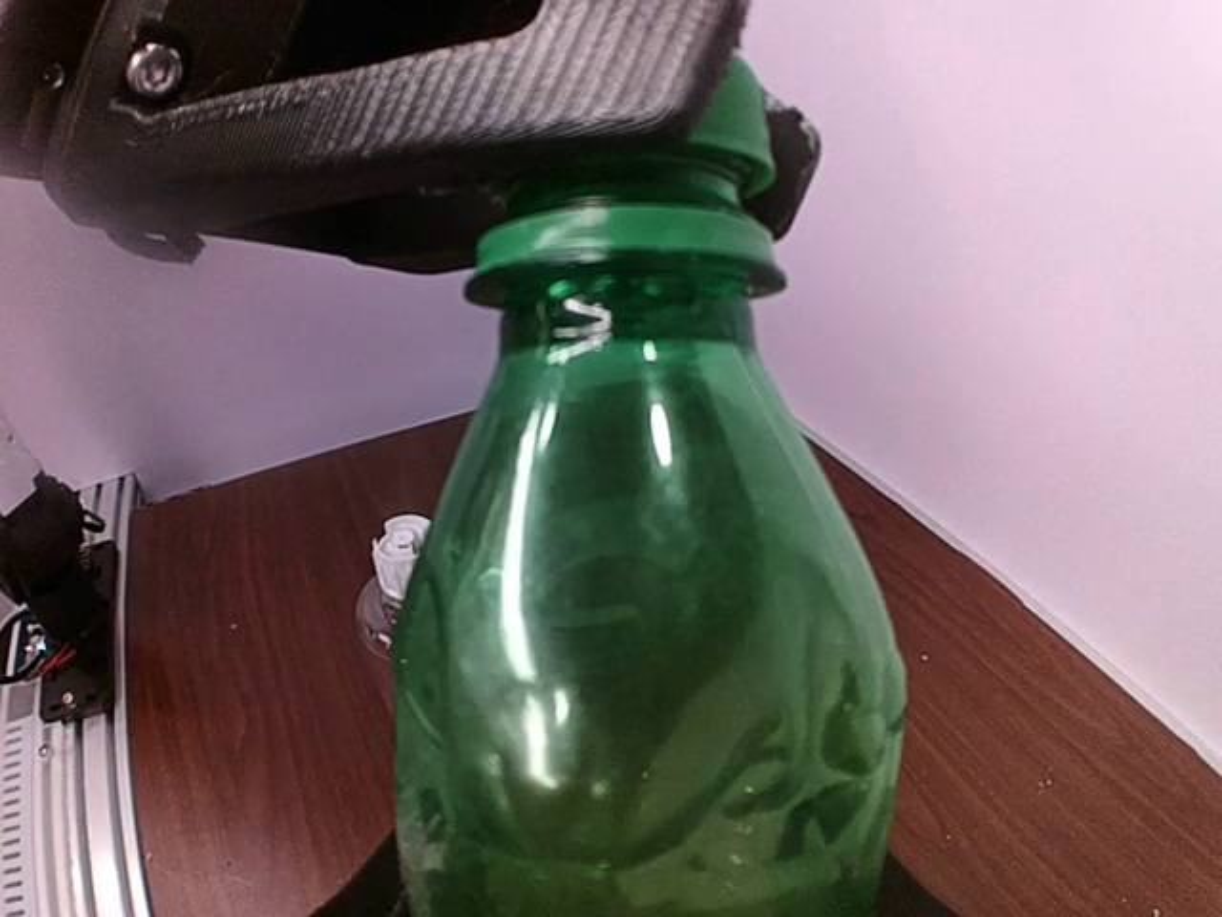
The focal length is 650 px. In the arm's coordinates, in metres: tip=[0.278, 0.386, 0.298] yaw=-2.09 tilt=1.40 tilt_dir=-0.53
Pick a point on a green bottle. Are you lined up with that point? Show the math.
Green bottle: pixel (652, 669)
Spot straight below the gripper: (630, 801)
Error right in the image ≈ -0.001 m
Error up in the image ≈ -0.016 m, after correcting for the viewing angle (in raw pixels, the point is above the landing spot)
Image right, in the arm's axes = (cos(yaw), sin(yaw)) = (cos(-2.09), sin(-2.09)) = (-0.496, -0.868)
Image up, in the arm's axes = (-sin(yaw), cos(yaw)) = (0.868, -0.496)
Move = error right * image right + error up * image up = -0.001 * (-0.496, -0.868) + (-0.016) * (0.868, -0.496) = (-0.013, 0.009) m
Target = tip + move = (0.278, 0.386) + (-0.013, 0.009) = (0.265, 0.395) m
Length of the move = sqrt((-0.013)^2 + 0.009^2) = 0.016 m
Lined up (within 0.02 m)? 0.016 < 0.02, so yes
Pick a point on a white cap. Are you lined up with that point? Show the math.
White cap: pixel (396, 553)
Spot straight below the gripper: (630, 801)
Error right in the image ≈ -0.097 m
Error up in the image ≈ 0.158 m
Image right, in the arm's axes = (cos(yaw), sin(yaw)) = (cos(-2.09), sin(-2.09)) = (-0.496, -0.868)
Image up, in the arm's axes = (-sin(yaw), cos(yaw)) = (0.868, -0.496)
Move = error right * image right + error up * image up = -0.097 * (-0.496, -0.868) + 0.158 * (0.868, -0.496) = (0.185, 0.006) m
Target = tip + move = (0.278, 0.386) + (0.185, 0.006) = (0.463, 0.392) m
Length of the move = sqrt(0.185^2 + 0.006^2) = 0.185 m
Lined up (within 0.02 m)? 0.185 >= 0.02, so no
